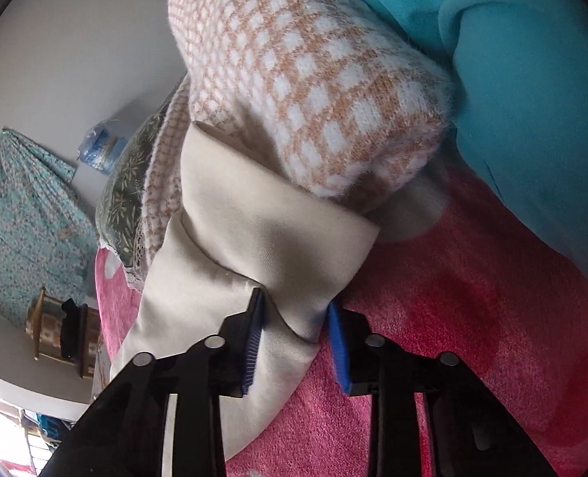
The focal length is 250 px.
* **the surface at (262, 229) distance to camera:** 111 mm
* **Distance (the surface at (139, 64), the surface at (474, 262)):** 1885 mm
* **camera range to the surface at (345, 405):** 105 mm
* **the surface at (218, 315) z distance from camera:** 134 mm
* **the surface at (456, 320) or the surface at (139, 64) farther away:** the surface at (139, 64)
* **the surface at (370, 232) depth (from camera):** 98 mm
